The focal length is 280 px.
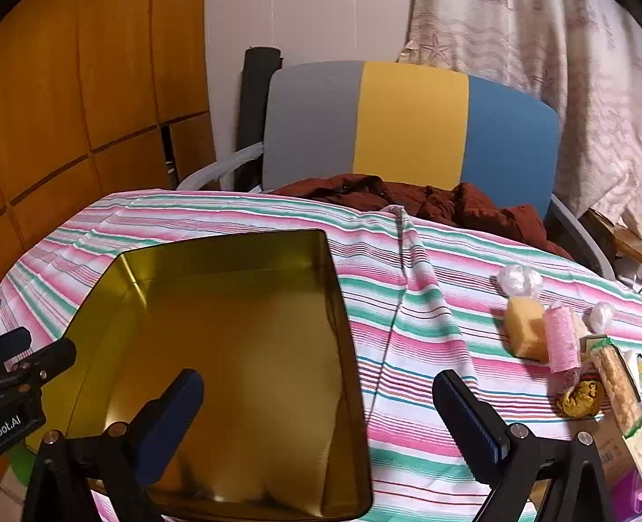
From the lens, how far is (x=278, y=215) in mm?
462

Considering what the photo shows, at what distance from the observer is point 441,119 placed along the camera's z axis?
777mm

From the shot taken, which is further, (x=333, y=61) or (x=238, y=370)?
(x=333, y=61)

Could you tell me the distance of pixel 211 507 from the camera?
0.12 metres

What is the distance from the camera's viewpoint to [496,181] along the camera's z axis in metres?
0.78

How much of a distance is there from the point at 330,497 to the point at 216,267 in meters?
0.28

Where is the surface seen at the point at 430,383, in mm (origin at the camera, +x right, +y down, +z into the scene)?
(96, 103, 208)

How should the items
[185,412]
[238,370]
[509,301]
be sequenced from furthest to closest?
[509,301], [238,370], [185,412]

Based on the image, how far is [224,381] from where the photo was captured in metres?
0.21

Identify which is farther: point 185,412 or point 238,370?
point 238,370

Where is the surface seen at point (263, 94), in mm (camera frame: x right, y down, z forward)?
(-241, -721, 1015)

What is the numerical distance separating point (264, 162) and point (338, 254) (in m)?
0.84

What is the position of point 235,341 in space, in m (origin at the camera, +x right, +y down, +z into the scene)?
(-0.082, 0.076, 0.247)

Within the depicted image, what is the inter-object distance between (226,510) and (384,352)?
18.8cm

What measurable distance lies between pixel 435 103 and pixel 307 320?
2.876 feet

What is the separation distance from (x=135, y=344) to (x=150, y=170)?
1095 millimetres

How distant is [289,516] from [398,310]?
0.719ft

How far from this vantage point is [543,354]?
0.21m

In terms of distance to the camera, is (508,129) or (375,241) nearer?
(375,241)

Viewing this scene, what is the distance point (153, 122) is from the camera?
3.138 ft

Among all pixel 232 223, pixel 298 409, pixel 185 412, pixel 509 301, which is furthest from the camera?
pixel 232 223

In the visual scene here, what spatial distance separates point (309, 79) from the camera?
2.910ft

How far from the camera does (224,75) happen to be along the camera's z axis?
45.91 inches
